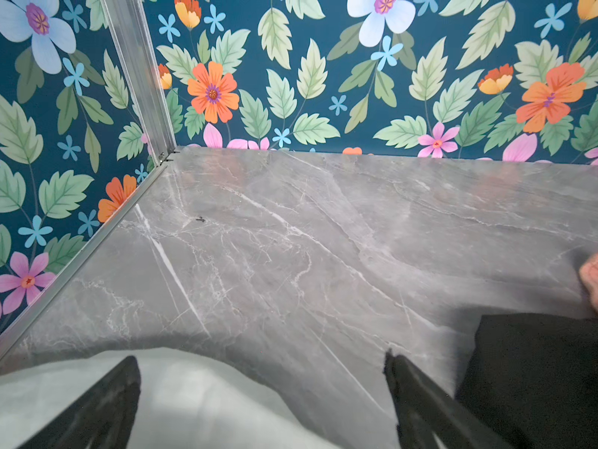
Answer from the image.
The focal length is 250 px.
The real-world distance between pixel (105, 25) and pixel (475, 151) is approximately 58.7 centimeters.
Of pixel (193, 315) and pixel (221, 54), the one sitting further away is pixel (221, 54).
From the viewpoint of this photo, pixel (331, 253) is 25.6 centimeters away.
